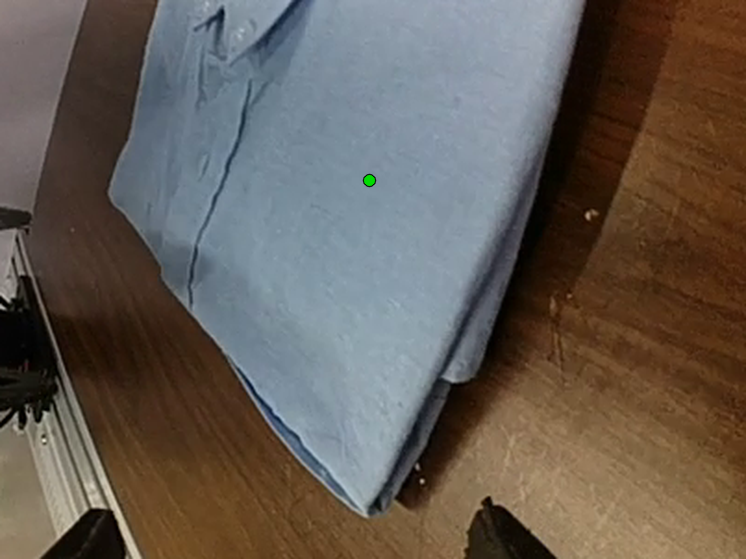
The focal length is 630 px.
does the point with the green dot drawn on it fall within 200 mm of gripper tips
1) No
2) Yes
2)
